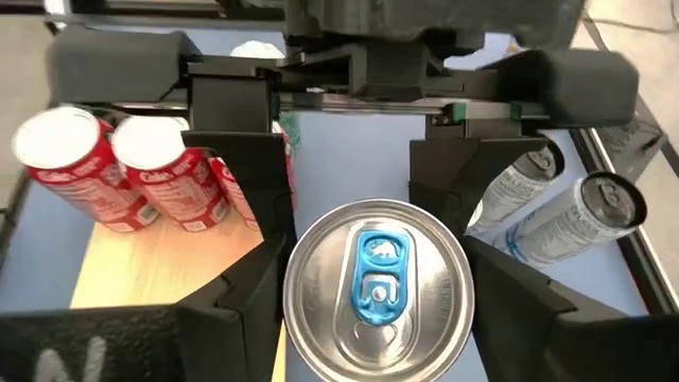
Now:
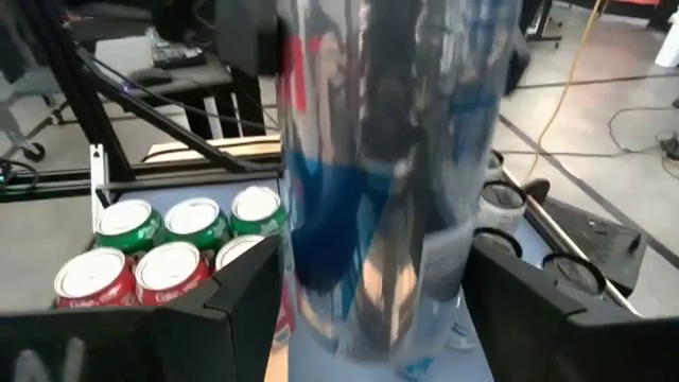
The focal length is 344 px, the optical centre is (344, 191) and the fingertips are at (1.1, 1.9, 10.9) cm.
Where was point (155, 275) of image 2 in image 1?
[137, 150]
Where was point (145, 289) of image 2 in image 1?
[129, 166]
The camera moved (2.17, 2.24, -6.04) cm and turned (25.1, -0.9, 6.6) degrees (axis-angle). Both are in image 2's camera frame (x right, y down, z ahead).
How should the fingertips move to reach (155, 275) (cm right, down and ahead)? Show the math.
Same point in image 1: (137, 150)
Lens distortion: small
With the camera's turn undone = (137, 150) rotated by (-25.1, 0.9, -6.6) degrees = (137, 330)
Parallax in y = 330 - 275 = 55 px
Pixels from centre = 330 - 191 = 139 px
Depth = (focal length × move down - pixels from centre × move ahead) / parallax = (344 × 2.24 - 139 × (-6.04)) / 55 = (770.56 - (-839.56)) / 55 = 1610.12 / 55 = 29.3 cm
Right of the camera ≈ -16.3 cm
Down from the camera ≈ 7.2 cm
Offset = (right, down, depth) - fingertips = (-16.3, 7.2, 29.3) - (1.1, 1.9, 10.9) = (-17.4, 5.3, 18.4) cm
Between the fingers? no
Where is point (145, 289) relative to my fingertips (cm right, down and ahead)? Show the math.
Same point in image 1: (129, 166)
Lens distortion: small
With the camera's turn undone = (129, 166) rotated by (-25.1, 0.9, -6.6) degrees = (126, 349)
Parallax in y = 349 - 289 = 60 px
Pixels from centre = 349 - 191 = 158 px
Depth = (focal length × move down - pixels from centre × move ahead) / parallax = (344 × 2.24 - 158 × (-6.04)) / 60 = (770.56 - (-954.32)) / 60 = 1724.88 / 60 = 28.7 cm
Right of the camera ≈ -16.8 cm
Down from the camera ≈ 8.3 cm
Offset = (right, down, depth) - fingertips = (-16.8, 8.3, 28.7) - (1.1, 1.9, 10.9) = (-17.9, 6.4, 17.8) cm
Between the fingers? no
